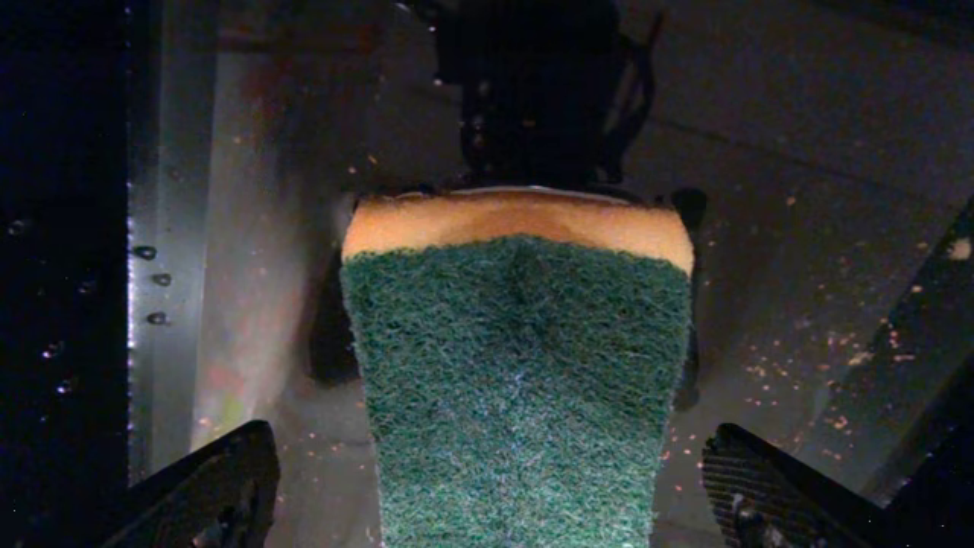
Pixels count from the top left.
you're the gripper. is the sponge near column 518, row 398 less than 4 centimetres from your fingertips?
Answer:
yes
